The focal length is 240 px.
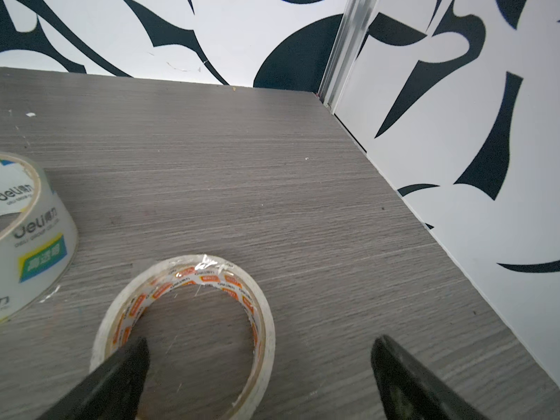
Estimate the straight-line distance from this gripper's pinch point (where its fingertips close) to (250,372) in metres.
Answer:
0.06

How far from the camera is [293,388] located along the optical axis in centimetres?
13.7

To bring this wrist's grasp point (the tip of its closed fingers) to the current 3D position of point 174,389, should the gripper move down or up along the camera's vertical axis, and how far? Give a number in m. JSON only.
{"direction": "down", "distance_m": 0.039}

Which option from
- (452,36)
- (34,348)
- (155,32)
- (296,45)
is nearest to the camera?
(34,348)

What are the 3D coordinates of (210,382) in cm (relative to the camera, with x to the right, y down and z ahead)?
(-3.9, 9.0, 12.6)

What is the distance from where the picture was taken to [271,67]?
430 mm

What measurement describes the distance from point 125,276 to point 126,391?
10.6 centimetres

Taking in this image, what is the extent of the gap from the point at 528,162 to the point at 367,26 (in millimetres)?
304

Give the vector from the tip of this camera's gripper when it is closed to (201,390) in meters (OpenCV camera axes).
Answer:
(-0.034, 0.040, 0.030)

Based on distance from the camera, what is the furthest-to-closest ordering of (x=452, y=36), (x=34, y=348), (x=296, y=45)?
(x=296, y=45), (x=452, y=36), (x=34, y=348)

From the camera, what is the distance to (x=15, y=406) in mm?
102

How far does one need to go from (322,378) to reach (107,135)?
0.29 m

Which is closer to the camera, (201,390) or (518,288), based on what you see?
(201,390)

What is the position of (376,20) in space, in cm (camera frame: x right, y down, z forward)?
(15.1, -28.3, 39.1)

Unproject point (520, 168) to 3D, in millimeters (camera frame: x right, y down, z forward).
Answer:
(232, -38, 249)

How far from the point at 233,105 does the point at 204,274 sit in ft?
0.90

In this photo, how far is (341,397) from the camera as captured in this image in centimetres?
14.3

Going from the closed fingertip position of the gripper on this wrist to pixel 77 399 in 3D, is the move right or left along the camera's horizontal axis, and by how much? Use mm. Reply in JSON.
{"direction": "left", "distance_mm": 41}

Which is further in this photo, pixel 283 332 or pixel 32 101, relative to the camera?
pixel 32 101

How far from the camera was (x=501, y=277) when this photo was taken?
268 millimetres

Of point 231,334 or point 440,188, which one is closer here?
point 231,334

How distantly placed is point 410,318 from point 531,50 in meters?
0.26

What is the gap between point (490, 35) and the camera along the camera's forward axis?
0.26 metres

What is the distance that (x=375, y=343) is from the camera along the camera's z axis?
9.5 centimetres

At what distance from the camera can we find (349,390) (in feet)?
0.48

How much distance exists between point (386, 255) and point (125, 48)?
17.24 inches

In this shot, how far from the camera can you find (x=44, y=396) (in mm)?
107
